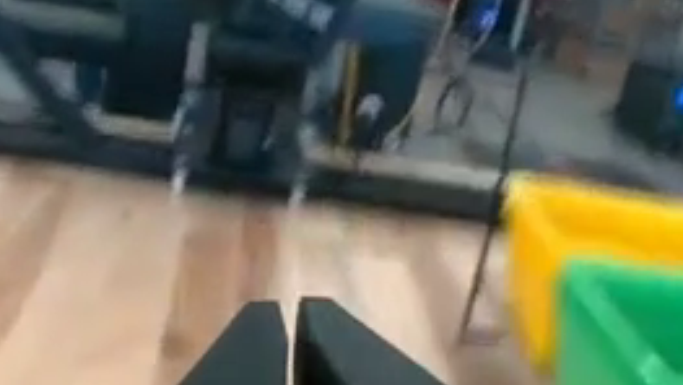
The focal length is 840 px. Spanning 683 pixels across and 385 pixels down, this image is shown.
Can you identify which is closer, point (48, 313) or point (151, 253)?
point (48, 313)

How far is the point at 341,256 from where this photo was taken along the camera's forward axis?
0.672 metres

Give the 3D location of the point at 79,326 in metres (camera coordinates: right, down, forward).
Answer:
(-0.158, 0.081, 0.491)

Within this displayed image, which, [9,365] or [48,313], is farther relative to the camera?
[48,313]

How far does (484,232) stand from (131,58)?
593 mm

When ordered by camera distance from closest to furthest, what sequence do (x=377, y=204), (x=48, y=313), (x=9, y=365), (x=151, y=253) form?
1. (x=9, y=365)
2. (x=48, y=313)
3. (x=151, y=253)
4. (x=377, y=204)

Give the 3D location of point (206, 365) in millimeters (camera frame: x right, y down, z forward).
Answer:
(-13, 17, 81)

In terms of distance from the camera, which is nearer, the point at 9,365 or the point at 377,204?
the point at 9,365

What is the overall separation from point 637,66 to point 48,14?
3.832 metres

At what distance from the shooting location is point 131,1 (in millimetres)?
1139

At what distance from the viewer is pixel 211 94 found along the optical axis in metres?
0.765

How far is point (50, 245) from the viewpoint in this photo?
0.587 metres

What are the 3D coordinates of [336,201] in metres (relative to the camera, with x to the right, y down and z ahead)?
(-0.007, 0.008, 0.800)

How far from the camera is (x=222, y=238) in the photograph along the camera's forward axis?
0.666 meters

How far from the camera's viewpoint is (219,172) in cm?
75.9

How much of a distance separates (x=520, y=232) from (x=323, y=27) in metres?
0.201

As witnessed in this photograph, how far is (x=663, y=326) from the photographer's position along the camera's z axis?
0.406 m

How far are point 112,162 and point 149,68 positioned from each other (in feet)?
1.413

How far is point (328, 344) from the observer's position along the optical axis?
0.091m

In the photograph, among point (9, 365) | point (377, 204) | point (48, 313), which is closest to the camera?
point (9, 365)

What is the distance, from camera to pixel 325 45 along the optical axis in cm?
58.9

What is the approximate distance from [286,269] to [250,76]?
0.668 ft

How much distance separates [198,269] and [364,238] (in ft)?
0.561
